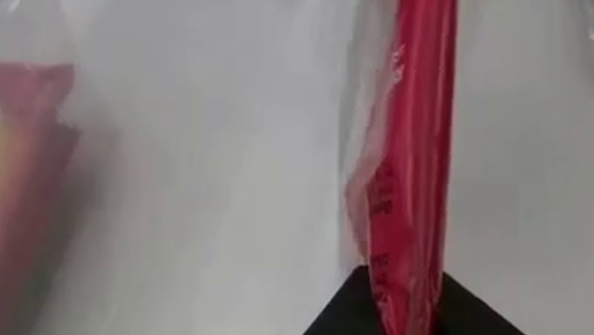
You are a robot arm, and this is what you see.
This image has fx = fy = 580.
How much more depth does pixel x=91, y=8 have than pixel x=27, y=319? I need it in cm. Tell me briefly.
Pixel x=91, y=8 sits deeper in the scene than pixel x=27, y=319, by 13.6 centimetres.
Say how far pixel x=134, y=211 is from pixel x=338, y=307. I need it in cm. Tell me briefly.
The distance of pixel x=134, y=211 from pixel x=338, y=307 is about 24.9 centimetres.
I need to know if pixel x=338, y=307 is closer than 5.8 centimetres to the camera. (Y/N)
N
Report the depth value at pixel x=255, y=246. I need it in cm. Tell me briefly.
The depth of pixel x=255, y=246 is 29.2 centimetres.
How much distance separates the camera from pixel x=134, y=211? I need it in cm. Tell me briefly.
Relative to the camera, pixel x=134, y=211 sits at a depth of 31.6 centimetres.
